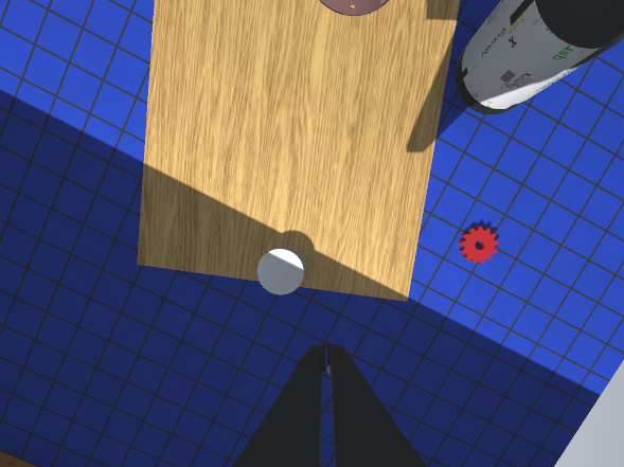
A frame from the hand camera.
How far does the gear sit from the gripper fingertips?
=> I'd put it at 20.2cm.
How far does the cylinder at (281, 270) sit from the gripper fingertips?
=> I'd put it at 13.4cm.
How far does the surface at (540, 229) sit from the gripper fingertips?
=> I'd put it at 25.3cm.
How far does the bottle sit from the gripper fingertips?
=> I'd put it at 21.0cm.
How far does the surface at (60, 136) sit from the gripper fingertips?
=> I'd put it at 31.3cm.
